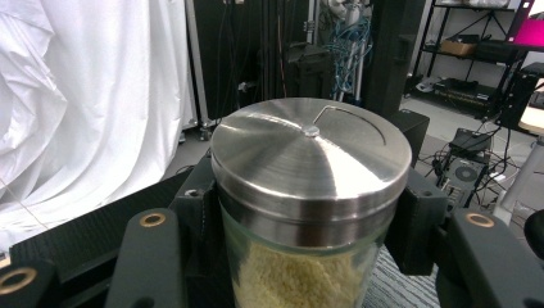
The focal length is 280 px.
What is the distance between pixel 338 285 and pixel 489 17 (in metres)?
3.139

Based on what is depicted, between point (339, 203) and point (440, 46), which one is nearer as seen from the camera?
point (339, 203)

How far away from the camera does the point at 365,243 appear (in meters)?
0.070

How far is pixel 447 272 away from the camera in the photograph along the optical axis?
0.067 meters

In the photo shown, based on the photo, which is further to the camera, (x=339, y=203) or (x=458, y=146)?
(x=458, y=146)

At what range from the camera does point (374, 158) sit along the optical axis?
7.2cm

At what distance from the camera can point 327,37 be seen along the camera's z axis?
7.478 ft

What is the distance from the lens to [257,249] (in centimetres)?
7.2

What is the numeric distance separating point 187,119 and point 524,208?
193.7 cm

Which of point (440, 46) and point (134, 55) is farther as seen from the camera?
point (440, 46)

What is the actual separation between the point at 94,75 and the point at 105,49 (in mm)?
141

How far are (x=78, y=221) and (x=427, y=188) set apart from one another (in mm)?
204

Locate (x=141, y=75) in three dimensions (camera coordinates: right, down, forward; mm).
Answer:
(-679, -408, 1449)

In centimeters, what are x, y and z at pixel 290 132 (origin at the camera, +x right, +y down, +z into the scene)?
(0.5, -0.6, 8.1)

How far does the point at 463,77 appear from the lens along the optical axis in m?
2.629

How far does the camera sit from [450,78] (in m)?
2.620

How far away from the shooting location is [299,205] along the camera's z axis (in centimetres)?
6.1

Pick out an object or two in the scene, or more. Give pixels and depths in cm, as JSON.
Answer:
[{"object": "steel lid", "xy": [311, 154], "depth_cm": 7.3}]
